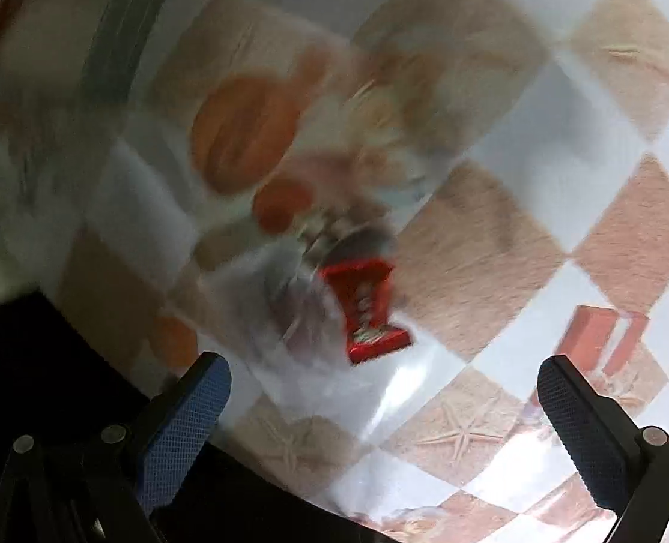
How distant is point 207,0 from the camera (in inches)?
4.27

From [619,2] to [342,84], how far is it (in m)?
0.126

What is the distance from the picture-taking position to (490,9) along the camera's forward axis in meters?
0.099

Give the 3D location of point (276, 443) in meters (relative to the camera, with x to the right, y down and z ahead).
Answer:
(-0.030, 0.084, 0.167)

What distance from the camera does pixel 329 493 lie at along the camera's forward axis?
0.582 feet

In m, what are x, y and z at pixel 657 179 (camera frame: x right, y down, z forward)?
(0.136, -0.038, 0.108)

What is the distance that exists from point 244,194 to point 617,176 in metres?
0.146

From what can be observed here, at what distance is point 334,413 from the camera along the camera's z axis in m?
0.157

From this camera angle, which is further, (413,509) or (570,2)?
(413,509)

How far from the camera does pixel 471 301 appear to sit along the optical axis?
0.440ft

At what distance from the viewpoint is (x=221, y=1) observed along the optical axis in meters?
0.108

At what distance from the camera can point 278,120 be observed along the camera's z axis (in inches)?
4.77

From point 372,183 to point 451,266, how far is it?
42 mm

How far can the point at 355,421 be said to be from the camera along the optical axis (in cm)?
15.7

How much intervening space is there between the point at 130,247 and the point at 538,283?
170 mm

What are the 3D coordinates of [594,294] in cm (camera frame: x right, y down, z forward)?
(10.8, 1.2, 12.7)

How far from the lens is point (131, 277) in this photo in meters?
0.147

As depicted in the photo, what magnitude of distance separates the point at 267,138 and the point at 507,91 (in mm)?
87

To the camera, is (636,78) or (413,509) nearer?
(636,78)

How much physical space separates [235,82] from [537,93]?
110mm

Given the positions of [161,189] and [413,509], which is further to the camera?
[413,509]
